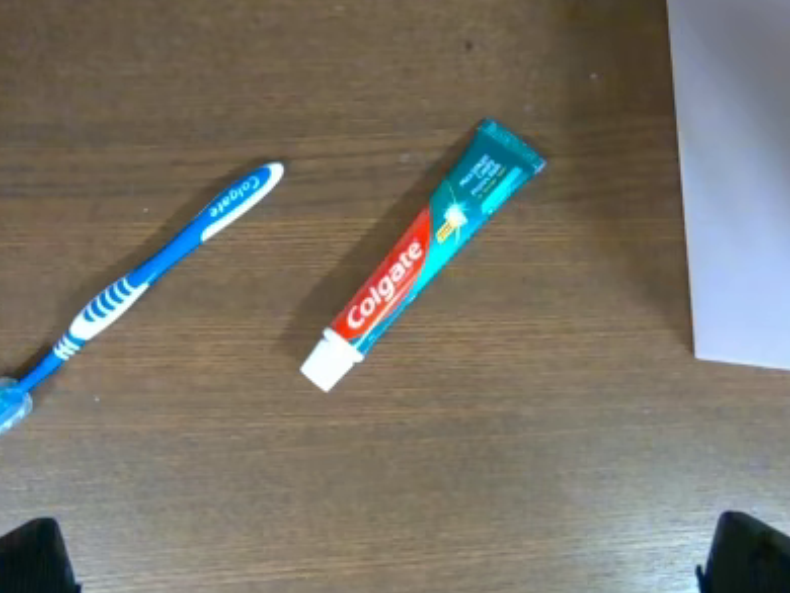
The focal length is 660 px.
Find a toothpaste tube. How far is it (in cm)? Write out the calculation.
Location: (499, 164)
Endpoints: (301, 371), (519, 139)
Span in the image = sqrt((519 - 301)**2 + (371 - 139)**2) = 318 px
Physical span ~ 14.5 cm
Distance = focal length * physical span / span in the image = 660 * 14.5 / 318 = 30.1 cm
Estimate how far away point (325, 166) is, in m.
0.30
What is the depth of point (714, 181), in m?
0.28
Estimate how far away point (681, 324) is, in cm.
31.6
